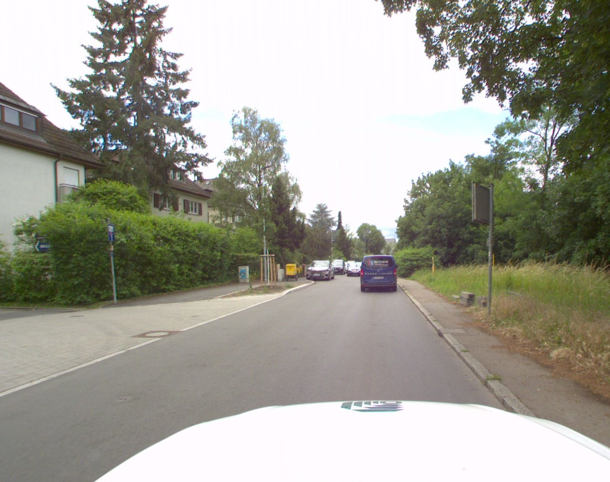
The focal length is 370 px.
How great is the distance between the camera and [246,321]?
10044 mm

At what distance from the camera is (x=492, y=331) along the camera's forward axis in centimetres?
693

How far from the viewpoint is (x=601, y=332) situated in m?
4.52

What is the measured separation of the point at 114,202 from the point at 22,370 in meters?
16.5

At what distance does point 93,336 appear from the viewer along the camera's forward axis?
8.55m

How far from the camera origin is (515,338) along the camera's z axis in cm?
612

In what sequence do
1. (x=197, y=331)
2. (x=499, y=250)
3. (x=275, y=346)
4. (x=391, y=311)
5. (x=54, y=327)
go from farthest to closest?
(x=499, y=250) → (x=391, y=311) → (x=54, y=327) → (x=197, y=331) → (x=275, y=346)

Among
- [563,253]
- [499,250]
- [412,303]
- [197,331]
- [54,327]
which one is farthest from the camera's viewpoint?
[499,250]

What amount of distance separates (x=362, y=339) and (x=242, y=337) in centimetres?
249

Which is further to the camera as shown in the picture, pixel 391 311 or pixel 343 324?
pixel 391 311

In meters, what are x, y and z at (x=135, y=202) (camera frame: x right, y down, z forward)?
(-8.89, -1.96, 22.13)

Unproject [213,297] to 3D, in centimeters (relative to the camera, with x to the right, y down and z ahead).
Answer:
(-383, 245, 1706)

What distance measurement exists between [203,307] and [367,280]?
25.5 feet

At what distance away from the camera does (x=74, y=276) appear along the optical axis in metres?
14.7

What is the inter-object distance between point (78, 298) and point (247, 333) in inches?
363

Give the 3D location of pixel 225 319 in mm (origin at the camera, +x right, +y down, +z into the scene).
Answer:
(-2079, 2136, 10650)

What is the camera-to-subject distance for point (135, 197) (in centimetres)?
2198

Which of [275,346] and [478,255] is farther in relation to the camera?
[478,255]

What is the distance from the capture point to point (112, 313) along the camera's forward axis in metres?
12.6

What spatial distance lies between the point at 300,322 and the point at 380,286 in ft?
29.2

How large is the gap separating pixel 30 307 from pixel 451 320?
14368 millimetres

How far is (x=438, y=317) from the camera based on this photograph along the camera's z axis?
892 cm

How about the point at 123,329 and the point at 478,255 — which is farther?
the point at 478,255
